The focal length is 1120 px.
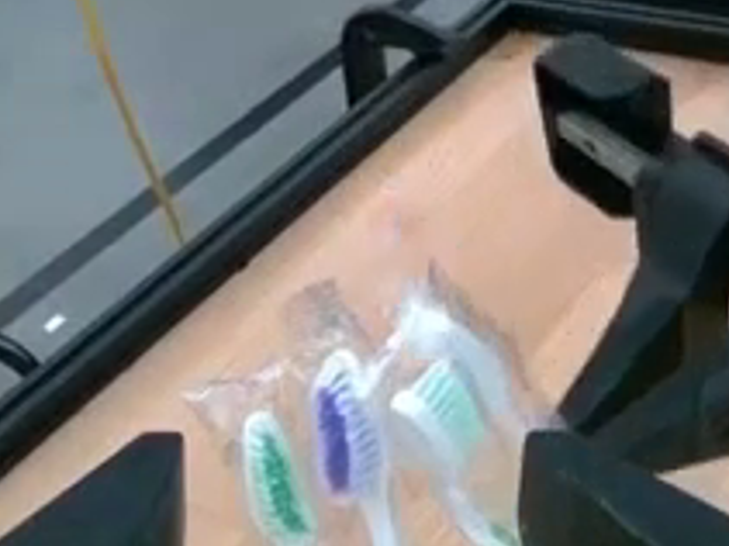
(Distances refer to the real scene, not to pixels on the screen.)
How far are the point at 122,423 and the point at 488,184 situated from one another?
23.7cm

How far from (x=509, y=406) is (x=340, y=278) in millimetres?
302

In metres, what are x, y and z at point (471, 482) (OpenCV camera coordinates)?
(0.023, 0.046, 0.250)

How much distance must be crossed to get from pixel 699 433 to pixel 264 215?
0.339 m

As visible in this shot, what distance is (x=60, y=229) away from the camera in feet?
7.160

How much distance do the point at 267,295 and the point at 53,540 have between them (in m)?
0.470

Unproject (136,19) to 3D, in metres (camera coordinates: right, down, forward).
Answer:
(-0.611, -0.676, 2.938)

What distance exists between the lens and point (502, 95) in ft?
2.217

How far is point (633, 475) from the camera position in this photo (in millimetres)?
97

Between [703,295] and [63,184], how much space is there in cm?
217.3

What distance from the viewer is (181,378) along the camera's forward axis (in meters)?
0.507

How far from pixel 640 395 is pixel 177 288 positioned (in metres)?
0.299

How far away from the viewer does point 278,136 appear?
237.1 cm

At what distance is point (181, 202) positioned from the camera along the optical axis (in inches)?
86.80

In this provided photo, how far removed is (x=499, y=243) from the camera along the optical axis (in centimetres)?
56.1

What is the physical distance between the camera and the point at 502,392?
254 mm

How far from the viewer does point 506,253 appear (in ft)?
1.812

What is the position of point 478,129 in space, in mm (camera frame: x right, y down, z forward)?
(63, -81, 647)
